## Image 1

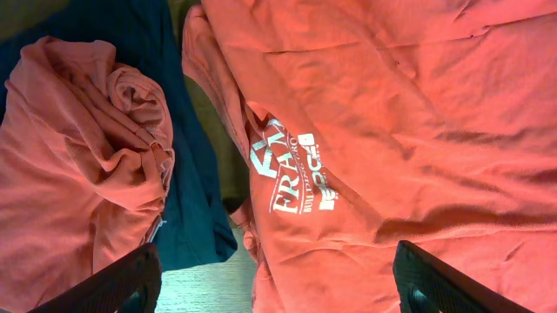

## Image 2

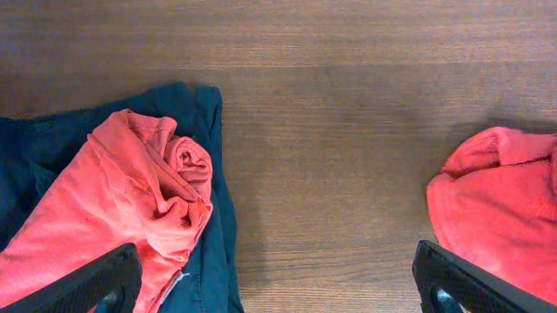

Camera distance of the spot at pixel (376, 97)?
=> approximately 37.1 centimeters
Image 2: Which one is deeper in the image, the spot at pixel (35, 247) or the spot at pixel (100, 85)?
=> the spot at pixel (100, 85)
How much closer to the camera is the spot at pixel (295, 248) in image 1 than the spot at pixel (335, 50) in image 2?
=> 10.8 centimeters
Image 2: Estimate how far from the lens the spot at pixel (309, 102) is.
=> approximately 37.5 centimeters
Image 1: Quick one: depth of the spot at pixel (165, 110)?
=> approximately 24.0 centimeters
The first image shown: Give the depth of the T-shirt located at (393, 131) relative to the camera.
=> approximately 27.7 centimeters
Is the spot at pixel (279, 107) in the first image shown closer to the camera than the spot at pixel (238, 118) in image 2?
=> yes
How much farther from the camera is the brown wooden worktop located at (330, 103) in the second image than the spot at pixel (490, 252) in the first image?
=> 9.0 centimeters
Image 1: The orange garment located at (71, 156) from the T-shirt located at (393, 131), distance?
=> approximately 27.5 centimeters
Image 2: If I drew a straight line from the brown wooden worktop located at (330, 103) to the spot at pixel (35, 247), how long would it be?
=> approximately 35.1 centimeters
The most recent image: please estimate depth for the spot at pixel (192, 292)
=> approximately 27.2 centimeters
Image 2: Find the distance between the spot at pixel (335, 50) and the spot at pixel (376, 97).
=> approximately 8.8 centimeters
